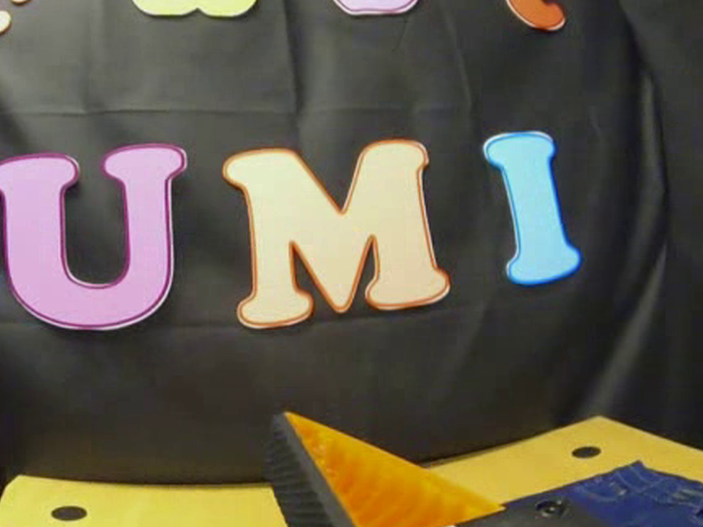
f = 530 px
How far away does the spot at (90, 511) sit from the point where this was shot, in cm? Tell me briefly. It's roughly 62.1cm from the lens.
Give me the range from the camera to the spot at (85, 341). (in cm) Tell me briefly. Somewhere near 68.5cm.
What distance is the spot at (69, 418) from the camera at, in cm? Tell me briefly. Somewhere near 68.9cm.
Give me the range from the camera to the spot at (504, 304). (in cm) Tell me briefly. Close to 87.5cm.
